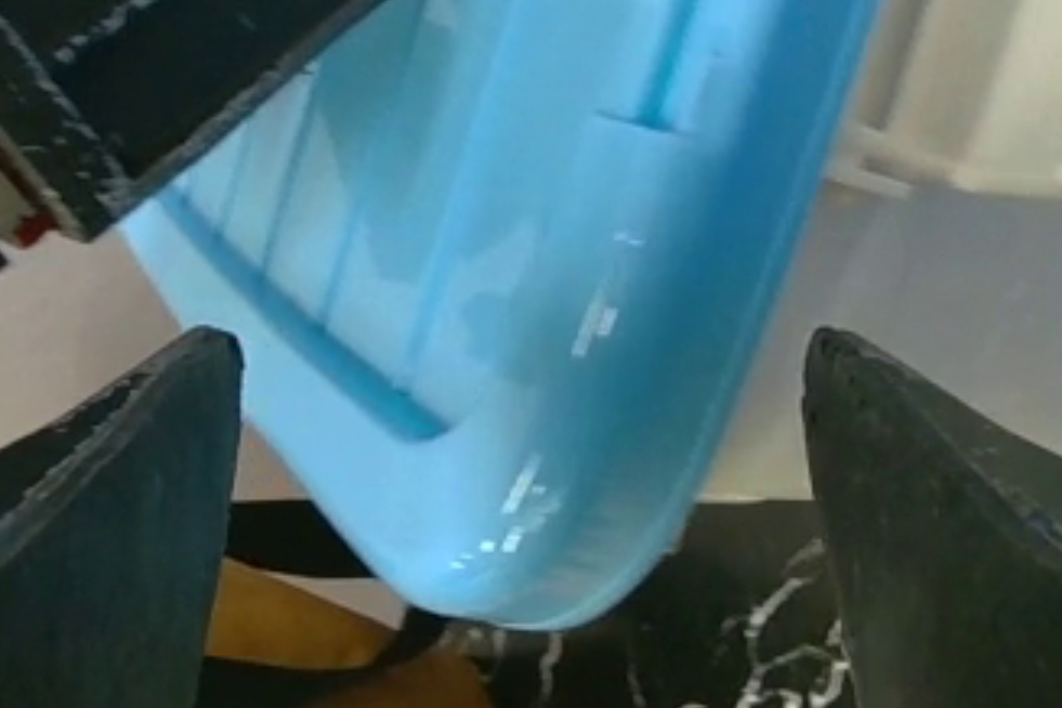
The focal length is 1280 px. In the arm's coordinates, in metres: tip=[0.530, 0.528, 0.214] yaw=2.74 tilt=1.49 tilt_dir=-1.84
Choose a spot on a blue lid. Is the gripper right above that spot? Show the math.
Blue lid: at (498, 245)
Going straight down, the gripper lands at: (602, 386)
Error right in the picture ~ -0.021 m
Error up in the picture ~ 0.030 m
Picture right, in the arm's axes = (cos(yaw), sin(yaw)) = (cos(2.74), sin(2.74)) = (-0.920, 0.391)
Picture up, in the arm's axes = (-sin(yaw), cos(yaw)) = (-0.391, -0.920)
Move = error right * picture right + error up * picture up = -0.021 * (-0.920, 0.391) + 0.030 * (-0.391, -0.920) = (0.008, -0.036) m
New position = tip + move = (0.530, 0.528) + (0.008, -0.036) = (0.538, 0.492) m
Length of the move = sqrt(0.008**2 + (-0.036)**2) = 0.037 m
Lined up (within 0.02 m)? 0.037 >= 0.02, so no
